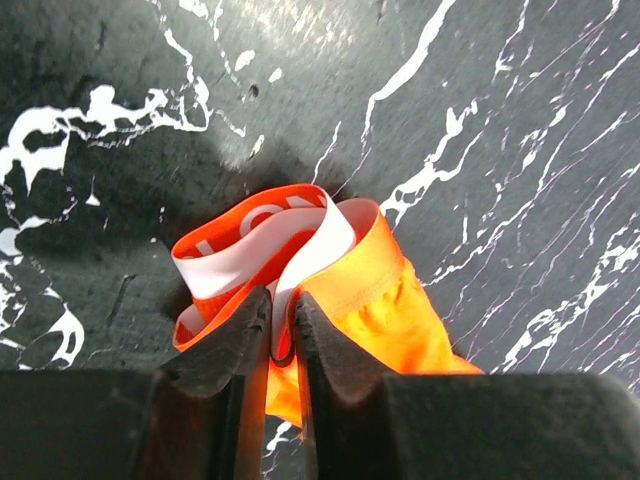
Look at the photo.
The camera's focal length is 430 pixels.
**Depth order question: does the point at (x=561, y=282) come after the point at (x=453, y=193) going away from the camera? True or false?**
true

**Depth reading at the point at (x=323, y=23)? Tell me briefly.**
14 cm or so.

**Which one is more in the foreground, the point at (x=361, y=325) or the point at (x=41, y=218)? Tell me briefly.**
Going with the point at (x=41, y=218).

